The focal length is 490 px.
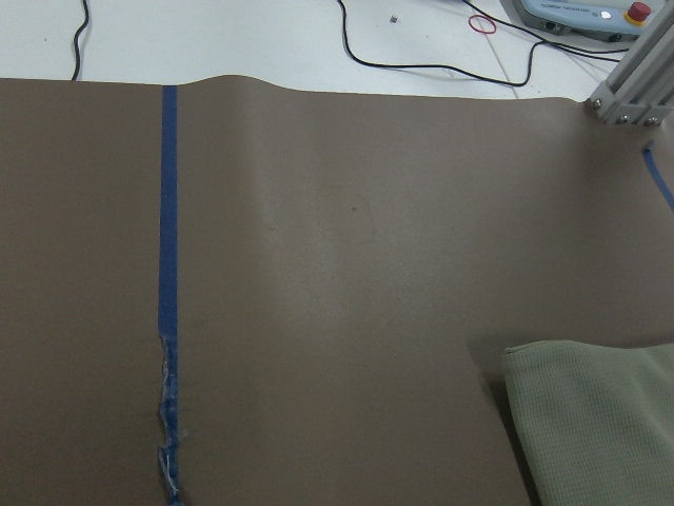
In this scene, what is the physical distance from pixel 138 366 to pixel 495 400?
197 millimetres

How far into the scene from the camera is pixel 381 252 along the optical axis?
32.0 centimetres

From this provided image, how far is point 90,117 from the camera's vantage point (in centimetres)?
33.1

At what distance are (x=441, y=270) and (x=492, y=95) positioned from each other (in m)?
0.38

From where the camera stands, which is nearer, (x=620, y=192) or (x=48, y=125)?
(x=48, y=125)

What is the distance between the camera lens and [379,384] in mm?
272

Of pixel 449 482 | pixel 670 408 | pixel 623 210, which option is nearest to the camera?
pixel 449 482

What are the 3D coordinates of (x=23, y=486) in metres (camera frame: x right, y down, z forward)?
(-0.139, 0.102, 0.215)

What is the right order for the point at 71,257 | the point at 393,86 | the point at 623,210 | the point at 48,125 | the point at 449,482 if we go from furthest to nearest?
the point at 393,86
the point at 623,210
the point at 48,125
the point at 71,257
the point at 449,482

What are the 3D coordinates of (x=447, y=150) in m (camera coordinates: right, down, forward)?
(0.086, -0.083, 0.384)

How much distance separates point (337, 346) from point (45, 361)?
0.492 feet

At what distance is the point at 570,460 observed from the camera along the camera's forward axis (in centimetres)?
26.7

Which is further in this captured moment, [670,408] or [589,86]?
[589,86]

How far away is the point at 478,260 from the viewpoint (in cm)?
33.1

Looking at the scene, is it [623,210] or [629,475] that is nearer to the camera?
[629,475]

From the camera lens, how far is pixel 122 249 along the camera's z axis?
0.935ft

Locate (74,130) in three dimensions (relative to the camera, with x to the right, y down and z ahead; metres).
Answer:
(-0.174, -0.083, 0.323)

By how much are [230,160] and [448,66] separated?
15.91 inches

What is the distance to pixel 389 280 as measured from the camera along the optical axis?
309mm

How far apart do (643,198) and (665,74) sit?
0.10 meters

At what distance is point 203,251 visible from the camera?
294mm

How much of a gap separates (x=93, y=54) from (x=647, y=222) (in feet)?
1.80

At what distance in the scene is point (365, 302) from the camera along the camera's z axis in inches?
11.73
